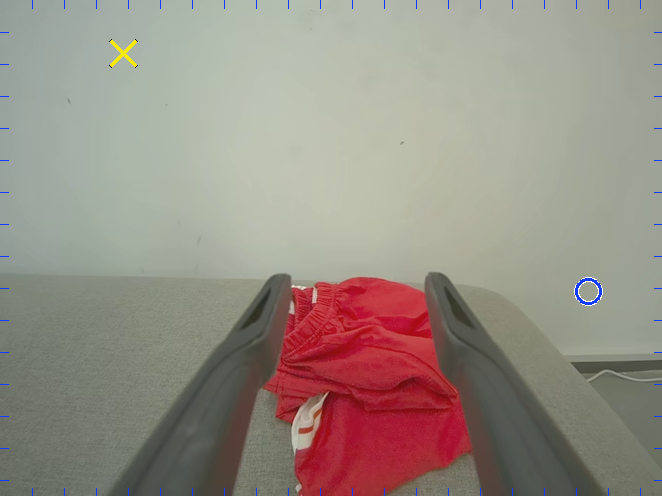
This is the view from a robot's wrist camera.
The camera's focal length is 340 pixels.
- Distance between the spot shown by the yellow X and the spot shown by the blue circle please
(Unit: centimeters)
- 98.5 centimeters
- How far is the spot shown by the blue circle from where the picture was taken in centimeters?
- About 68.9 centimeters from the camera.
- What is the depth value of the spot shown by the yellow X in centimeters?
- Roughly 53.5 centimeters from the viewpoint.
